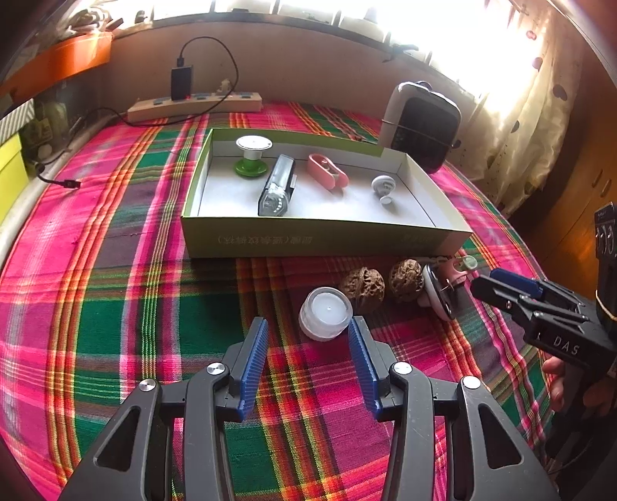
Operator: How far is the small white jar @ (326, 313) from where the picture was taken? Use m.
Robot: That's 0.123m.
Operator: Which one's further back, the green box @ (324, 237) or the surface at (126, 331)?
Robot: That would be the green box @ (324, 237).
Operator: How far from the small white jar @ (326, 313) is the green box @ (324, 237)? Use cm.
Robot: About 5.2cm, straight-line.
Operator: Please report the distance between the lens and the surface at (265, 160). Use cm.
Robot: Somewhere near 23.7cm.
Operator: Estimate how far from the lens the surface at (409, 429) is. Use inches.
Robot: The depth is 1.9in.
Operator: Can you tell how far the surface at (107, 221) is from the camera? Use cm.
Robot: The surface at (107, 221) sits about 14.5cm away.
